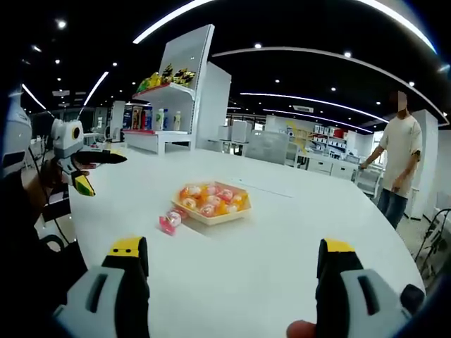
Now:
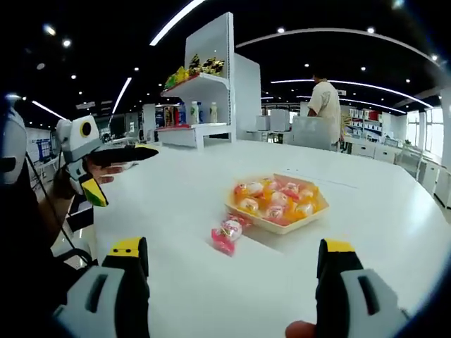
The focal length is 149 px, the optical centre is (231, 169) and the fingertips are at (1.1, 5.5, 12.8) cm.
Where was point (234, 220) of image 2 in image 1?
[176, 211]
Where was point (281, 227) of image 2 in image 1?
[206, 218]
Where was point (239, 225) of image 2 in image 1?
[179, 215]
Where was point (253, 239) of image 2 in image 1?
[189, 227]
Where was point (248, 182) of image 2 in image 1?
[191, 185]
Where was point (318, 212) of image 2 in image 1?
[241, 211]
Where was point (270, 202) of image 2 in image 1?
[206, 202]
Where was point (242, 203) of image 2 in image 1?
[183, 201]
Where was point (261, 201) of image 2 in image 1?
[199, 201]
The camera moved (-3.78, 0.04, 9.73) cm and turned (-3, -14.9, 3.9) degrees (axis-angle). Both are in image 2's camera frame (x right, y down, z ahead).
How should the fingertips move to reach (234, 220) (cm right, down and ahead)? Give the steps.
Match in image 1: (176, 211)
Lens distortion: too large to triangulate
Estimated depth ~ 23.2 cm
Right of the camera ~ 0.4 cm
Down from the camera ~ 8.1 cm
Offset = (right, down, depth) - fingertips = (0.4, 8.1, 23.2) - (1.1, 5.5, 12.8) = (-0.7, 2.6, 10.4) cm
Would the fingertips close on that exact spot? no
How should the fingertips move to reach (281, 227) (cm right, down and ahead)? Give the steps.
Match in image 1: (206, 218)
Lens distortion: too large to triangulate
Estimated depth ~ 19.4 cm
Right of the camera ~ 7.1 cm
Down from the camera ~ 8.2 cm
Offset = (right, down, depth) - fingertips = (7.1, 8.2, 19.4) - (1.1, 5.5, 12.8) = (6.0, 2.7, 6.6) cm
Would the fingertips close on that exact spot? no
